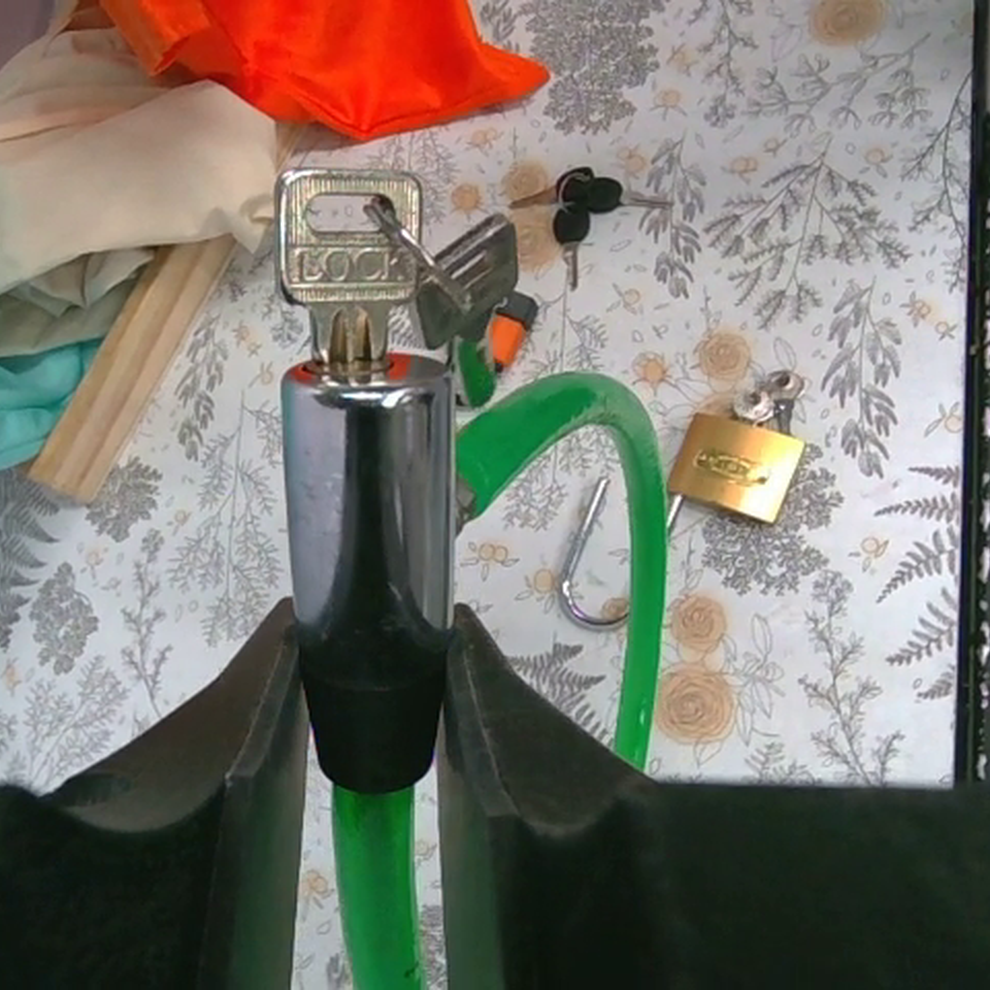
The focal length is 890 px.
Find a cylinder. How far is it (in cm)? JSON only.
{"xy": [364, 421], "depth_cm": 10.4}
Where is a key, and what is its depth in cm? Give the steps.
Pixel: (345, 269)
Endpoints: (279, 270), (417, 270)
Apparent size = 417 − 279 = 138 px
Physical size ≈ 1.7 cm
Distance = focal length × physical size ÷ apparent size = 890 × 1.7 ÷ 138 = 11.0 cm
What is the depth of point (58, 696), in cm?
58.1
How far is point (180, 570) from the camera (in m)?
0.574
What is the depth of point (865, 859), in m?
0.032
